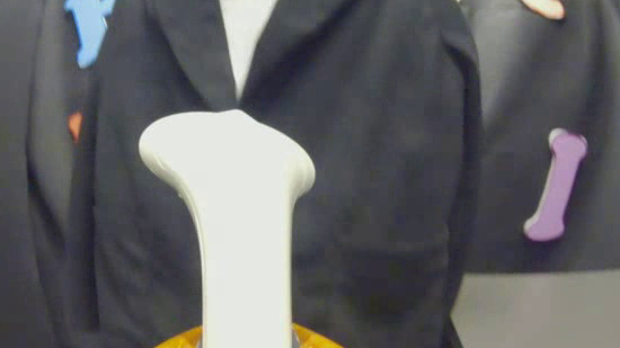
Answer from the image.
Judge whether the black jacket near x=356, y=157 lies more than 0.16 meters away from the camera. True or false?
true
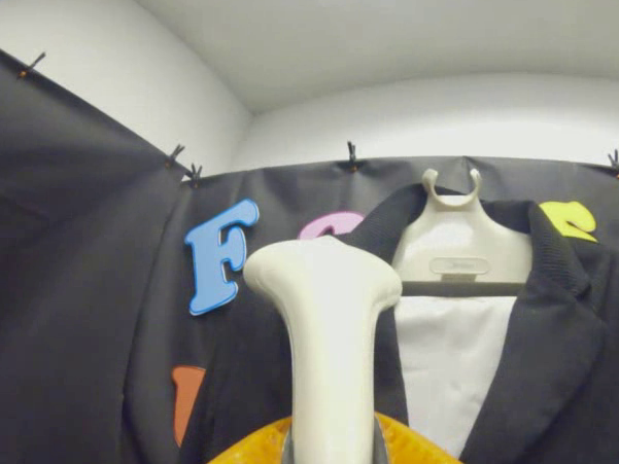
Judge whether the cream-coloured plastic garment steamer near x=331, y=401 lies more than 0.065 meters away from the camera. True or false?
true
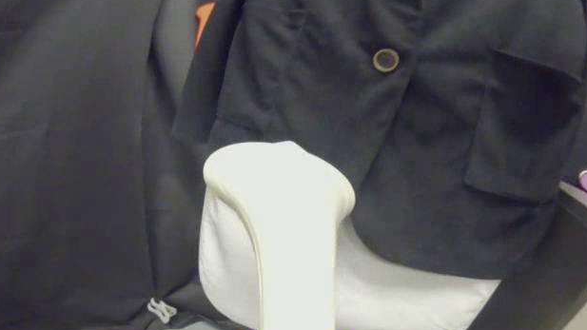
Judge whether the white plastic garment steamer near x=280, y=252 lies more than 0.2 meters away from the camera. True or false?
false
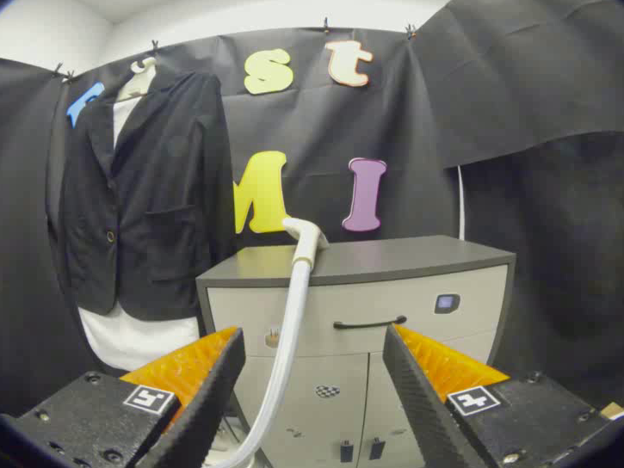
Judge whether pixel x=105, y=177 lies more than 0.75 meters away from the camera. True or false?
false
